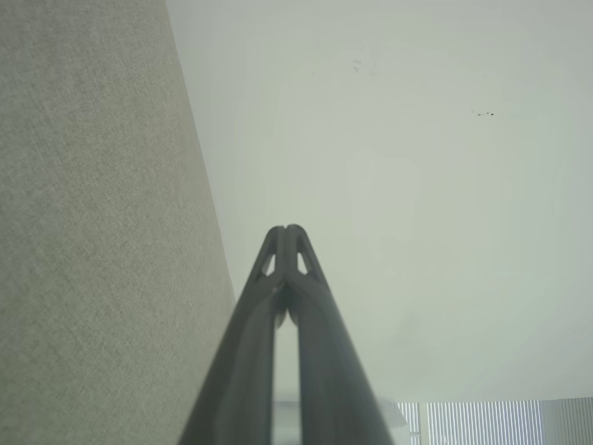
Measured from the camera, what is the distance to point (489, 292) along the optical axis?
0.883m

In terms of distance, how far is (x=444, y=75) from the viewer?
21.62 inches

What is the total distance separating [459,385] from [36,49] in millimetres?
1325

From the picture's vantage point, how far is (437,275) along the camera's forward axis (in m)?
0.843

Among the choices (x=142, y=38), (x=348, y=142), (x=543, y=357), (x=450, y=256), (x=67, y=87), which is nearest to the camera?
(x=67, y=87)

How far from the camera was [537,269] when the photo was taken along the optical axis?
2.722 ft

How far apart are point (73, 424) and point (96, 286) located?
0.083m

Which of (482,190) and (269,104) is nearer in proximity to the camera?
(269,104)

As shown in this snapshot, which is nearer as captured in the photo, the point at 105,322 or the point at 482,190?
the point at 105,322

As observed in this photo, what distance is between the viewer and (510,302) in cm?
90.6

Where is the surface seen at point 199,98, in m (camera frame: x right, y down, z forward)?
(-0.185, -0.238, 0.574)

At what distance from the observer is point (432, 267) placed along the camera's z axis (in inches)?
32.56

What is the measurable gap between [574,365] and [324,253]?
0.938 metres

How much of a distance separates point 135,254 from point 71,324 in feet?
0.241

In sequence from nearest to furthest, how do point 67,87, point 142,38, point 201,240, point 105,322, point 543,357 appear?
1. point 67,87
2. point 105,322
3. point 142,38
4. point 201,240
5. point 543,357

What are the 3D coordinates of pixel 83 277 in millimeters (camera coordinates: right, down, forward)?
(-132, 34, 188)

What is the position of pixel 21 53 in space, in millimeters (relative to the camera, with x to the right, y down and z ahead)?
(-139, -86, 146)

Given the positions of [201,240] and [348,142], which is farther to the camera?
[348,142]

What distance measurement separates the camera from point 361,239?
30.31 inches

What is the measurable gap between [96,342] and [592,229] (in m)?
1.059

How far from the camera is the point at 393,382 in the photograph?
1.128 meters

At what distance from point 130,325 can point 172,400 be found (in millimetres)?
112

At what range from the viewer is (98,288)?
0.658 feet
